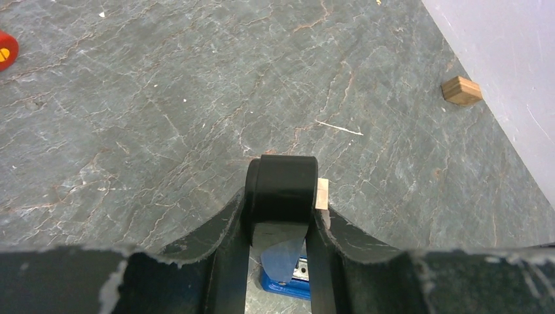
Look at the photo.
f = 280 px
Operator: 10 cm of clearance, enough for the wooden block at 461,89?
Robot: yep
Operator: Camera distance of the wooden block at 461,89 (cm)? Number only.
Robot: 43.8
